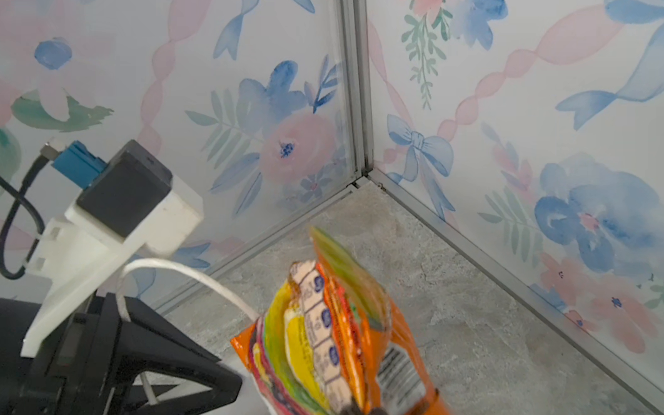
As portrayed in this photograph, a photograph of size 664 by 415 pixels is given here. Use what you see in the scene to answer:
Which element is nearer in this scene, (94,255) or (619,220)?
(94,255)

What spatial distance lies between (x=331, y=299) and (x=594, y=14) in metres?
0.39

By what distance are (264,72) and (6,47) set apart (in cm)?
27.8

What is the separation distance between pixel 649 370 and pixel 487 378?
0.630ft

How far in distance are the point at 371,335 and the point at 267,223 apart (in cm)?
65.9

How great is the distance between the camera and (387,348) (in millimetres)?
101

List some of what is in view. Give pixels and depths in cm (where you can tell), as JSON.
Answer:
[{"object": "orange packet", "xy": [342, 336], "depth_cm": 10.1}, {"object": "white cord handle", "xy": [186, 271]}]

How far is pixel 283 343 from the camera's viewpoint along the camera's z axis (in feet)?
0.38

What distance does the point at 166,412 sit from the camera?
0.25 meters

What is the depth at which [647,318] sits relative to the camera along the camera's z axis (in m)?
0.45

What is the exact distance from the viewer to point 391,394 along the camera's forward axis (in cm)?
9.4

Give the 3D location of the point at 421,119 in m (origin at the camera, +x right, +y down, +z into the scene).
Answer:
(0.134, -0.123, 0.616)

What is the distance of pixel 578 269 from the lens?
0.49 m

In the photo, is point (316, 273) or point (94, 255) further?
point (94, 255)

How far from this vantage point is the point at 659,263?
0.41 metres

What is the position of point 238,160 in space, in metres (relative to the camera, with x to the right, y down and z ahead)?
(-0.137, -0.067, 0.642)

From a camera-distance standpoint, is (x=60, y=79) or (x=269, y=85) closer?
(x=60, y=79)

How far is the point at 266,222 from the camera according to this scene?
74.5cm
